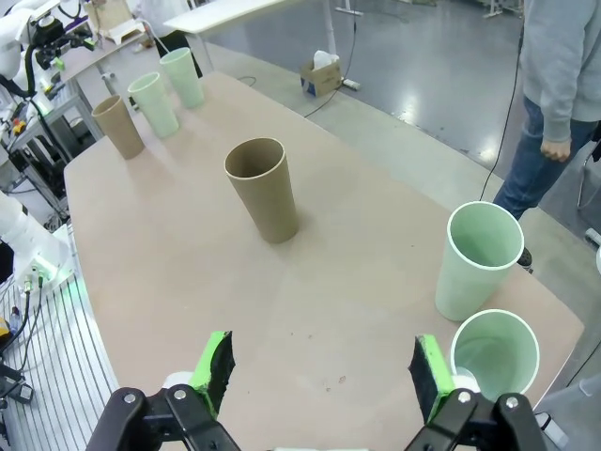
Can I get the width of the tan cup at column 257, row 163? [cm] 7.2 cm
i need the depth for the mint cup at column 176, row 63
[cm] 76.5 cm
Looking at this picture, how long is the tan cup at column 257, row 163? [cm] 16.7 cm
